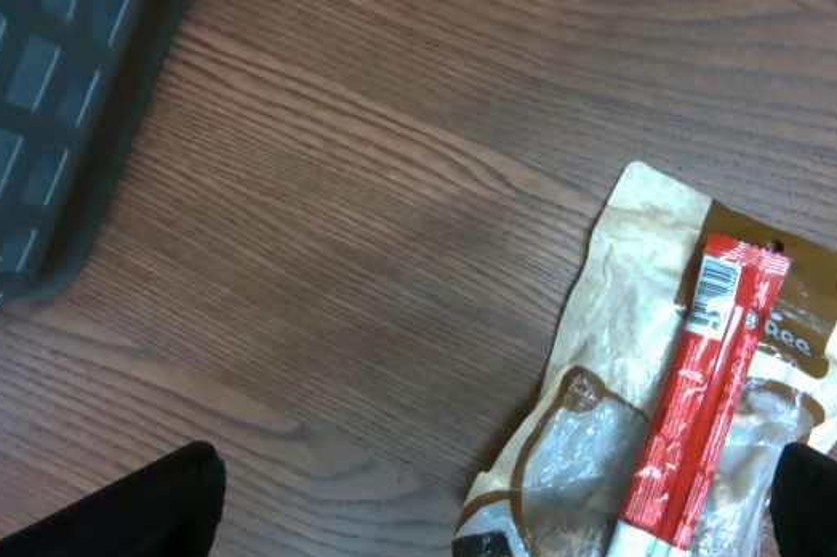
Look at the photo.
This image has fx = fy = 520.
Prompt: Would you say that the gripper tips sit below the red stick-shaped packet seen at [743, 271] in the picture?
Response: Yes.

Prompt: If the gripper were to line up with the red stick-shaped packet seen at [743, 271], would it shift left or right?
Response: Right, as far as I can tell.

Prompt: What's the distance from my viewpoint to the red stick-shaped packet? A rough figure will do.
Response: Maybe 21 cm.

